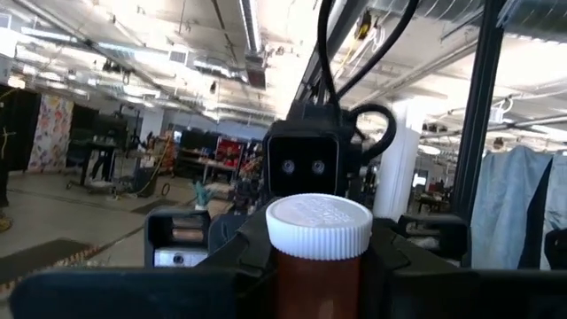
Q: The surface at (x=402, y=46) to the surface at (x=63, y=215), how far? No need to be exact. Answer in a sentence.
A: The distance separating the surface at (x=402, y=46) and the surface at (x=63, y=215) is roughly 16 feet.
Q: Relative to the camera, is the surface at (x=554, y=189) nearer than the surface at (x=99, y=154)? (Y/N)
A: Y
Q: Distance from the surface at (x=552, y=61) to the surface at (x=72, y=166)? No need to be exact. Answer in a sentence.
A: From the surface at (x=72, y=166) to the surface at (x=552, y=61) it is 25 feet.
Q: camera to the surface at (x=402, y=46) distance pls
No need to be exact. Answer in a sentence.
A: Seen from the camera, the surface at (x=402, y=46) lies at a depth of 12 feet.
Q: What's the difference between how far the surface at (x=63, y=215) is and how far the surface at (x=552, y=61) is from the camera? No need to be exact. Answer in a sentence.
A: The depth gap between the surface at (x=552, y=61) and the farther surface at (x=63, y=215) is 2 feet.
